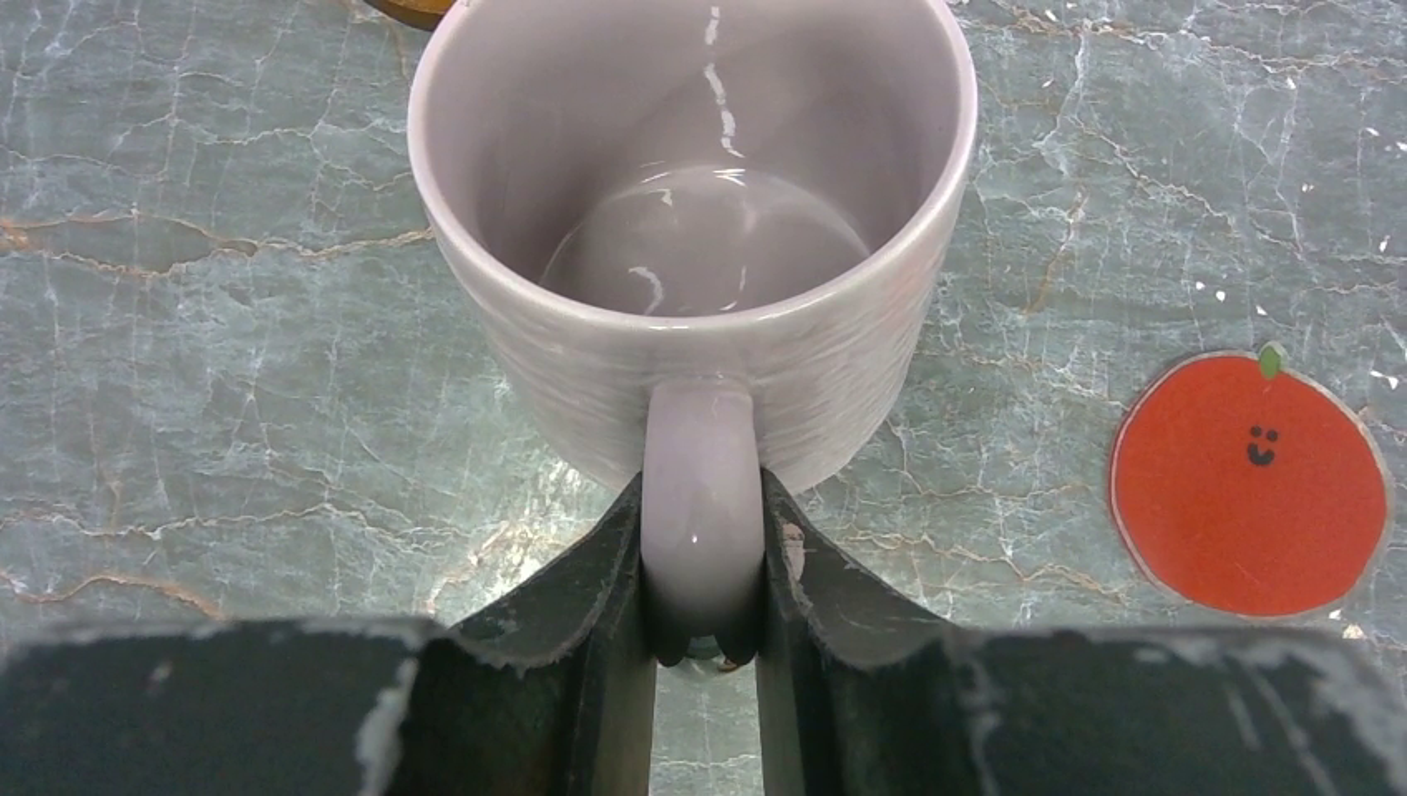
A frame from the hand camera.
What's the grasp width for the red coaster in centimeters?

8.8cm.

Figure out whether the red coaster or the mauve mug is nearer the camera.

The mauve mug.

